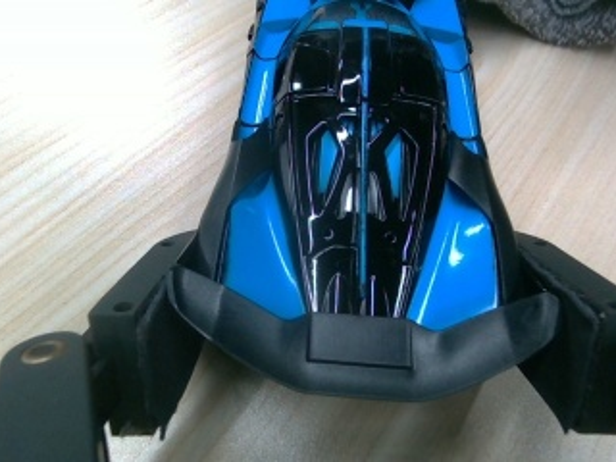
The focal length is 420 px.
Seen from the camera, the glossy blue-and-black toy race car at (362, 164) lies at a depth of 8.1cm.
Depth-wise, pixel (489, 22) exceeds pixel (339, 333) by 10.5cm.
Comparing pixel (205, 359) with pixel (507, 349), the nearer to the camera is pixel (507, 349).
